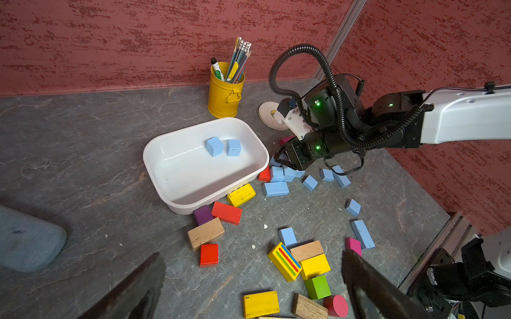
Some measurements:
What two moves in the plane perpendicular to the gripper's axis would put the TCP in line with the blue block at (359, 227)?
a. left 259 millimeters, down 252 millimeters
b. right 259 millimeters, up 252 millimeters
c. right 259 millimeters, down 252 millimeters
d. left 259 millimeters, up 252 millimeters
c
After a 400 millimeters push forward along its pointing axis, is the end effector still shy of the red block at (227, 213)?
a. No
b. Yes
a
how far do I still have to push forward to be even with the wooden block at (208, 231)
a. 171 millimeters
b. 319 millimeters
a
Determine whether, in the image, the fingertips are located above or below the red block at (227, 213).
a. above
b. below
b
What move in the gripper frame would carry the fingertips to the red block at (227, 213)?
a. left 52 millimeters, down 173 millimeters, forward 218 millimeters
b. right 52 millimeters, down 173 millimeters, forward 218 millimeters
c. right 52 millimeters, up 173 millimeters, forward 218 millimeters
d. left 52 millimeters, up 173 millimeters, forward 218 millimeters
a
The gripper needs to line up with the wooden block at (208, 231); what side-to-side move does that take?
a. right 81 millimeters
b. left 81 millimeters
b
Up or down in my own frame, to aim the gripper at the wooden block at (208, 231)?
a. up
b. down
b
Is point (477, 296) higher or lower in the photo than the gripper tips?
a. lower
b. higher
a
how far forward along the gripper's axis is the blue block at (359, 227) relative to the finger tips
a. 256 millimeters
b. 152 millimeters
a
